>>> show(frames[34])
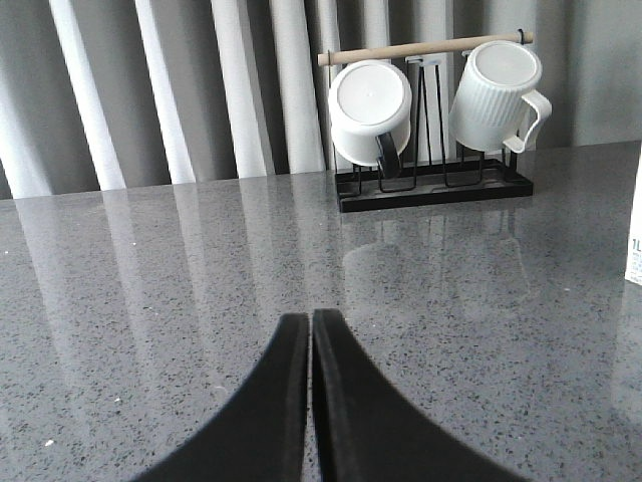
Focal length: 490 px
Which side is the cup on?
right
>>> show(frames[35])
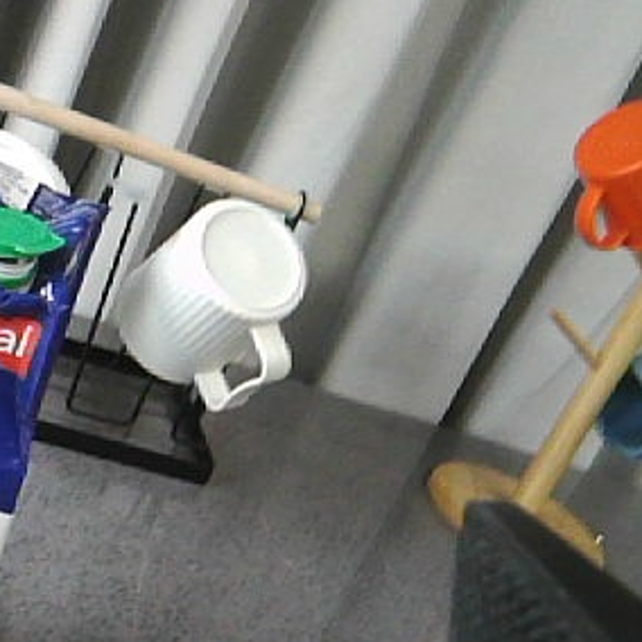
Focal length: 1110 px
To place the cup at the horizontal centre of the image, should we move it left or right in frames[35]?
right
